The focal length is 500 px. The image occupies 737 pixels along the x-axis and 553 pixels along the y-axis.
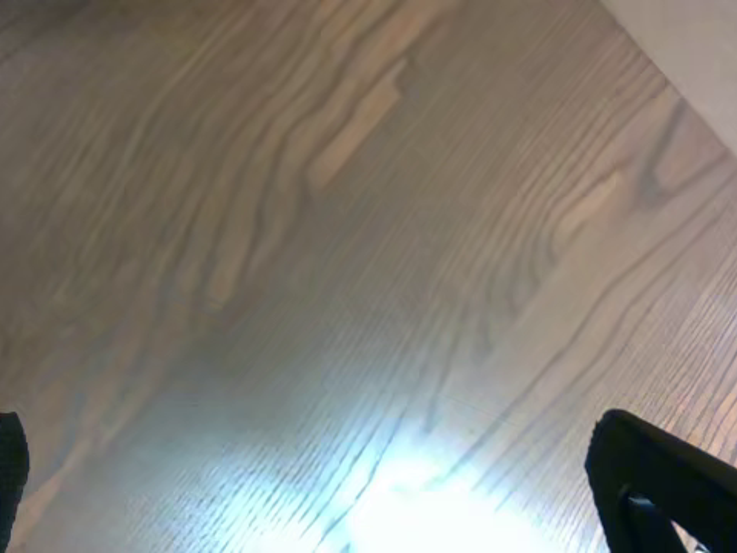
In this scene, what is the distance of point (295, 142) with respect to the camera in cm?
34.5

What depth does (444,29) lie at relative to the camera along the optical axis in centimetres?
37.8

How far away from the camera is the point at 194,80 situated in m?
0.323

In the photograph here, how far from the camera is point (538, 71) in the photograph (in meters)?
0.403

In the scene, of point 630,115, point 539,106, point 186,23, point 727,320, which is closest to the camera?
point 186,23

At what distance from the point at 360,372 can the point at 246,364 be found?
8.2 cm

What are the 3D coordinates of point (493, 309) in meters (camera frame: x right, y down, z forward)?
(0.095, 0.025, 0.397)

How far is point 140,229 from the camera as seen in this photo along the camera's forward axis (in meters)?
0.314

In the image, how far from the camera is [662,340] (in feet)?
1.466

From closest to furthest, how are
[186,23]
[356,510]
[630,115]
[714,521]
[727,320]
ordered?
1. [714,521]
2. [186,23]
3. [356,510]
4. [630,115]
5. [727,320]

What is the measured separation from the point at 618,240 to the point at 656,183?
2.39 inches

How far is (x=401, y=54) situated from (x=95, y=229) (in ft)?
0.813

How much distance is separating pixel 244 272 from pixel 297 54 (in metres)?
0.157

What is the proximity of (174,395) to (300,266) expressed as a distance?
4.82 inches

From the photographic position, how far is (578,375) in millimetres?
422

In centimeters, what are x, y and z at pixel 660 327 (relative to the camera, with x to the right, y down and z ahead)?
(24.5, 4.3, 44.6)

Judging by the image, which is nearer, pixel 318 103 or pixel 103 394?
pixel 103 394

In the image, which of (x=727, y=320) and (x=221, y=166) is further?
(x=727, y=320)

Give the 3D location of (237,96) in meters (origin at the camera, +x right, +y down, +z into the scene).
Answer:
(-0.090, -0.123, 0.332)

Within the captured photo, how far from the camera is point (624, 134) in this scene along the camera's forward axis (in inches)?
16.91

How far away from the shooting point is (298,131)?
1.134 feet

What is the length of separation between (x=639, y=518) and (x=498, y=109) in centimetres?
35.4

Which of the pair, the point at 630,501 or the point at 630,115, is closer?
the point at 630,501
